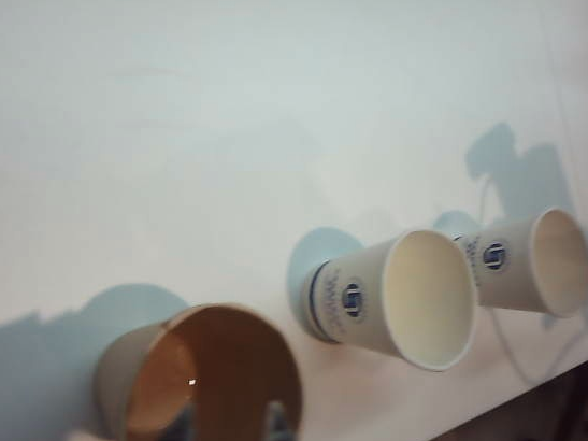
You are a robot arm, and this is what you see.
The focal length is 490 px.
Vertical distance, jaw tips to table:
17.3 cm
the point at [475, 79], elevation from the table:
0.0 cm
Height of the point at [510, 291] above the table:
6.7 cm
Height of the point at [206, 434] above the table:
3.4 cm
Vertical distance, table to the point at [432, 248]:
8.1 cm
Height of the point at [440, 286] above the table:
7.4 cm
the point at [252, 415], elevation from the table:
6.0 cm
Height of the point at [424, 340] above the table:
6.9 cm
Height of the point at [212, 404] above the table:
2.3 cm
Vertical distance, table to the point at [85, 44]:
0.0 cm
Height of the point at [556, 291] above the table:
7.4 cm
